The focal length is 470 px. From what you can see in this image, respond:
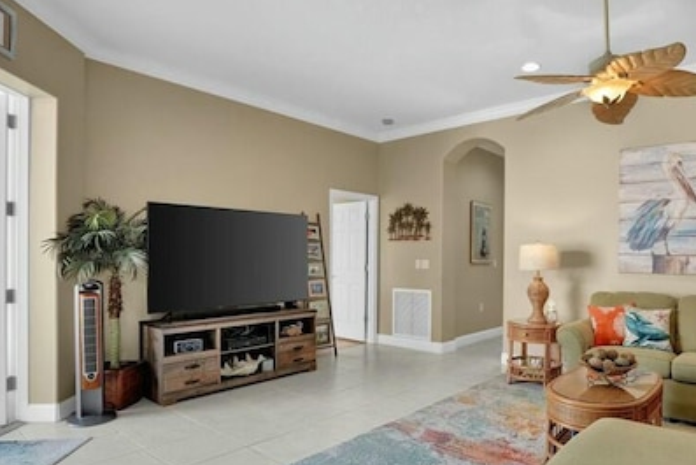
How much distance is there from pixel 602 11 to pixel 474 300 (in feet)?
13.6

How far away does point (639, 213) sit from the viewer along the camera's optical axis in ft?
13.2

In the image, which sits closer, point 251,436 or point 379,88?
point 251,436

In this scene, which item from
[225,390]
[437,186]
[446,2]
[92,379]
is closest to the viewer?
[446,2]

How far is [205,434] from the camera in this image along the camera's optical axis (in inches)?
132

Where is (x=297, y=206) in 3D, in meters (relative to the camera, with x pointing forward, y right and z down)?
(5.62, -0.54, -0.29)

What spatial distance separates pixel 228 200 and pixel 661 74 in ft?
12.9

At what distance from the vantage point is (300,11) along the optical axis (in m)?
3.41

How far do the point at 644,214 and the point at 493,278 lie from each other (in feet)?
9.83

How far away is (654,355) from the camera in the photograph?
3.20 m

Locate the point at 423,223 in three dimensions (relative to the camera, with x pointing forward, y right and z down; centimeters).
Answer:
(600, 99, -10)

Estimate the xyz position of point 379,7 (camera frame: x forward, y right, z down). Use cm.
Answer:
(328, 24, -150)

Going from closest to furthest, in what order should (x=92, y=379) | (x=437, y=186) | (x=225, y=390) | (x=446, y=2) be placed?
(x=446, y=2) → (x=92, y=379) → (x=225, y=390) → (x=437, y=186)

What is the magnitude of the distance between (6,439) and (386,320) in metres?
4.07

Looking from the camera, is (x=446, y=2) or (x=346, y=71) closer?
(x=446, y=2)

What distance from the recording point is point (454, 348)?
19.4 feet

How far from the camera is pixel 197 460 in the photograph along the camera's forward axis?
2934 millimetres

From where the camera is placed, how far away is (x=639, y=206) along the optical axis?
4.04 meters

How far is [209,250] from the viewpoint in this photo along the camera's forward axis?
14.8ft

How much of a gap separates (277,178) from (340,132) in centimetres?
117

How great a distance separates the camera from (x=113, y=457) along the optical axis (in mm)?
3044

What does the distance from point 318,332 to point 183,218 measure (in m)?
2.17

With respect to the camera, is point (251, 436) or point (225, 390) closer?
point (251, 436)
